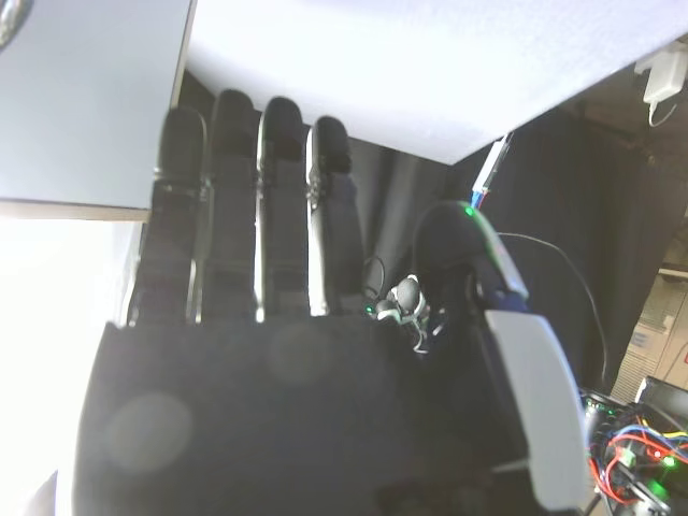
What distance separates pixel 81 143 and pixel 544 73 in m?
0.422

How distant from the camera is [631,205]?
963 millimetres

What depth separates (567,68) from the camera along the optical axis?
1.035ft

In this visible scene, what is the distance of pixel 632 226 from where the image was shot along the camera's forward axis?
958 mm

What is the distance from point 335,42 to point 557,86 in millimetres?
257

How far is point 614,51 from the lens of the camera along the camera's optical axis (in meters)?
0.272

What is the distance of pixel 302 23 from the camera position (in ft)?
1.260

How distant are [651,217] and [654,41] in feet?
3.231

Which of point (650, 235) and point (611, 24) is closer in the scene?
point (611, 24)

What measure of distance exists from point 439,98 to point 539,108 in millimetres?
128

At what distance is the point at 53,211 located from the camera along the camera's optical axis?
0.233 meters

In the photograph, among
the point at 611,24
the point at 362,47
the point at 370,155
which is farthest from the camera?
the point at 370,155

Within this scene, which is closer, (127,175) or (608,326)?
(127,175)

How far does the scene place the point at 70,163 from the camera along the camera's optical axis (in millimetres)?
239

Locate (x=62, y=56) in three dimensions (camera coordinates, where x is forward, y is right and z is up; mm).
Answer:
(208, -184, 144)

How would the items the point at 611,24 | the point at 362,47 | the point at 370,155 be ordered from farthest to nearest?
1. the point at 370,155
2. the point at 362,47
3. the point at 611,24

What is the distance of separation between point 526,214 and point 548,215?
0.232ft

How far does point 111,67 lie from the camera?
0.821 feet

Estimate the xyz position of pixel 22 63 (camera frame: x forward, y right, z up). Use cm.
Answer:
(18.4, -18.9, 12.4)

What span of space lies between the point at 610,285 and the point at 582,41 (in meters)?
0.888

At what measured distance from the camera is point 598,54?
11.10 inches

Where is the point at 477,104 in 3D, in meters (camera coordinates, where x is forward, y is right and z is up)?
(0.449, 0.176, 0.230)
